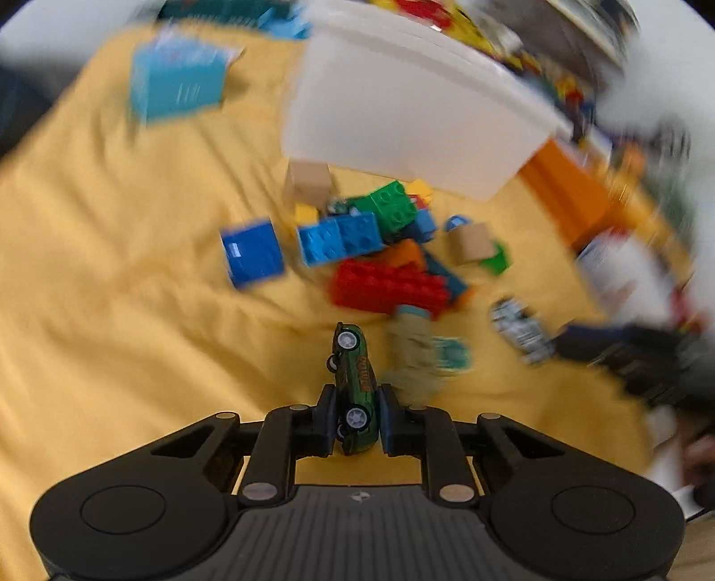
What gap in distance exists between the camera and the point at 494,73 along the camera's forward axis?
1.015 feet

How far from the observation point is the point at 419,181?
11.32 inches

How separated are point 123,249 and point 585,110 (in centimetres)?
80.8

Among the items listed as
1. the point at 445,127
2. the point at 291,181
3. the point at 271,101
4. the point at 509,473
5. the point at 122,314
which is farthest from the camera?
the point at 271,101

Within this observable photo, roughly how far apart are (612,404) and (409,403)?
25.5 centimetres

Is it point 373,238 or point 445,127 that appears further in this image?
point 445,127

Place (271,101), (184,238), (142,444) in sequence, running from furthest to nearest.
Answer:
(271,101)
(184,238)
(142,444)

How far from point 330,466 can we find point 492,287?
0.646ft

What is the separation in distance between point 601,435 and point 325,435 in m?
0.28

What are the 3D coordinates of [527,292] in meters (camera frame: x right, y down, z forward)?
(0.157, -0.025, 0.279)

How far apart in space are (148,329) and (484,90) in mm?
281

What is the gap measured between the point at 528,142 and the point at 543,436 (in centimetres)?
29.2

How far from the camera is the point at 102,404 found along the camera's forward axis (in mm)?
114

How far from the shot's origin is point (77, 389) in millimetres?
111

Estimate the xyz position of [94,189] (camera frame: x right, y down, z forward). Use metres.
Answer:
(-0.179, -0.089, 0.162)

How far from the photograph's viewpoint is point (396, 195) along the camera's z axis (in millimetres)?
214

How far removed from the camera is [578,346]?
186mm

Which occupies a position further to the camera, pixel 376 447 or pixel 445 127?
pixel 445 127

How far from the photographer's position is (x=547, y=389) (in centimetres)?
23.1

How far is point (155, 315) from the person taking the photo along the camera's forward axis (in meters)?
0.15

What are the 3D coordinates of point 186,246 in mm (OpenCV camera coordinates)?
(-100, -43, 175)

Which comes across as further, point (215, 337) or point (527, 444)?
point (215, 337)

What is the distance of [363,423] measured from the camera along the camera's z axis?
13.3cm
